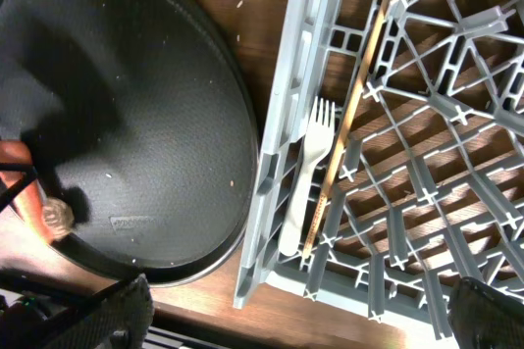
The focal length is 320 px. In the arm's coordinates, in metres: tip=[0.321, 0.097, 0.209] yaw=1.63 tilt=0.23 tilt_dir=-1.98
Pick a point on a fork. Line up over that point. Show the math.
Fork: at (320, 130)
Spot straight below the gripper: (347, 149)
Error right in the image ≈ -0.024 m
Error up in the image ≈ 0.012 m
Image right, in the arm's axes = (cos(yaw), sin(yaw)) = (cos(1.63), sin(1.63)) = (-0.059, 0.998)
Image up, in the arm's axes = (-sin(yaw), cos(yaw)) = (-0.998, -0.059)
Move = error right · image right + error up · image up = -0.024 · (-0.059, 0.998) + 0.012 · (-0.998, -0.059) = (-0.011, -0.025) m
Target = tip + move = (0.321, 0.097) + (-0.011, -0.025) = (0.310, 0.072) m
Length of the move = √((-0.011)² + (-0.025)²) = 0.027 m
Lined up to begin with (within 0.02 m)? 0.027 ≥ 0.02, so no
